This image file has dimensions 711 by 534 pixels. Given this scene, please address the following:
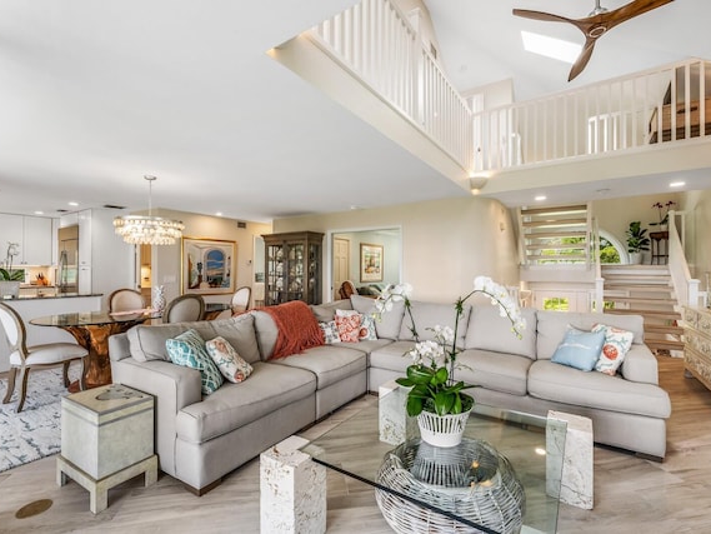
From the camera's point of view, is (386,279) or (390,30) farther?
(386,279)

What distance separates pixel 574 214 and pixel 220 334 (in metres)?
6.49

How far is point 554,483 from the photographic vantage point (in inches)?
60.4

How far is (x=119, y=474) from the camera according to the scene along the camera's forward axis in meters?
1.98

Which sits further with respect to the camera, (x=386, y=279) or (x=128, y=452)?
(x=386, y=279)

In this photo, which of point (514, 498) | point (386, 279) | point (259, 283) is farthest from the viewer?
point (386, 279)

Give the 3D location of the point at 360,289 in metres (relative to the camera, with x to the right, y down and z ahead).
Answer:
(0.12, 0.51, 8.12)

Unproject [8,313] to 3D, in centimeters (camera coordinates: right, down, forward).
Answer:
(-305, 41, 319)

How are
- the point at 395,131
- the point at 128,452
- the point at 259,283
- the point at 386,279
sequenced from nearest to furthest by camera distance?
the point at 128,452 < the point at 395,131 < the point at 259,283 < the point at 386,279

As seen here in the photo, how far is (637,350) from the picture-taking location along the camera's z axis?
272 centimetres

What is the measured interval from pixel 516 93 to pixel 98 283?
839cm

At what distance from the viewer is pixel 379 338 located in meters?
4.07

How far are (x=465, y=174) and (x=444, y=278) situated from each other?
58.5 inches

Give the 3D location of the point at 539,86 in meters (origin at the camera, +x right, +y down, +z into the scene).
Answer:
(3.40, -3.33, 6.57)

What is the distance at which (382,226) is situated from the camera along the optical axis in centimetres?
581

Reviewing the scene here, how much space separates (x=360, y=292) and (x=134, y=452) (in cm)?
618

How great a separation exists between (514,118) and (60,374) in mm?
6876

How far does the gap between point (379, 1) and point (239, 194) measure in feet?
9.25

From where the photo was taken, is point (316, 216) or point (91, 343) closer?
point (91, 343)

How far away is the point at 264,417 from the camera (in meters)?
2.40

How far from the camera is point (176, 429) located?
2.07 m

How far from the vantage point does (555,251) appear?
7.14 metres

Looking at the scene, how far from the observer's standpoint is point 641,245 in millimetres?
7681
